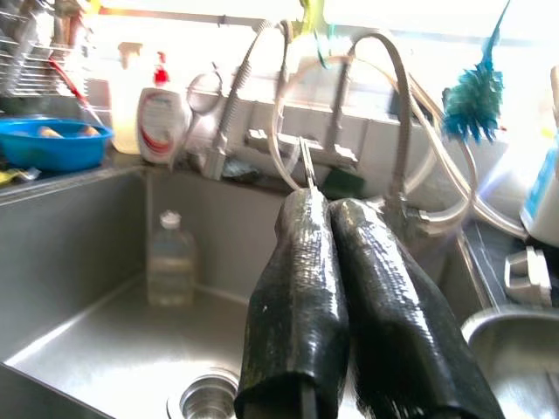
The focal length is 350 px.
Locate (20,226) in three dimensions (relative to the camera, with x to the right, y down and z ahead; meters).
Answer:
(-0.321, 0.026, 0.435)

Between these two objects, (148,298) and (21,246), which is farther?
(148,298)

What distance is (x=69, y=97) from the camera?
2.170ft

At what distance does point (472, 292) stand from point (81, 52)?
0.751m

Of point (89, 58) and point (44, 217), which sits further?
point (89, 58)

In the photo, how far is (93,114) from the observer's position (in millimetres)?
677

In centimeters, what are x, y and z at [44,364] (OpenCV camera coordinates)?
(-31.1, 21.0, 46.3)

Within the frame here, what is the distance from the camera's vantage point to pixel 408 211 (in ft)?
1.328

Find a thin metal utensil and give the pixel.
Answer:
[307, 165]

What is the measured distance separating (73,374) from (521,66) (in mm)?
743

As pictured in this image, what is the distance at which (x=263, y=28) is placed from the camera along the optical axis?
0.415m

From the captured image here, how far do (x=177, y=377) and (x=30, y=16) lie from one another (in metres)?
0.611

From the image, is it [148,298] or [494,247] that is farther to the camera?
[148,298]

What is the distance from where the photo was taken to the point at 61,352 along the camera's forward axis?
0.485 metres

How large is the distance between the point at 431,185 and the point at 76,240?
0.525m

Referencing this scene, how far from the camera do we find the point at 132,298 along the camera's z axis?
24.11 inches

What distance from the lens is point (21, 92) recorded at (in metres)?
0.583

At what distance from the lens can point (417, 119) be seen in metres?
0.456
